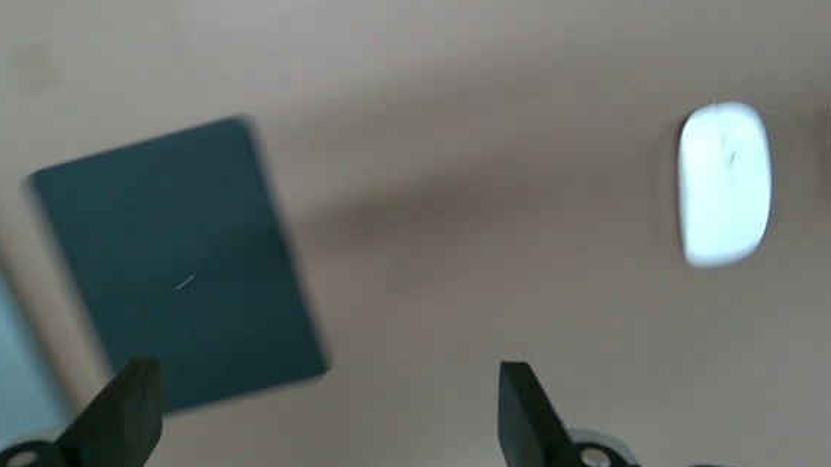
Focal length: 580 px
hand-frame displacement to the mouse (inches; positive means right and up and forward)	10.4, 0.8, 9.5
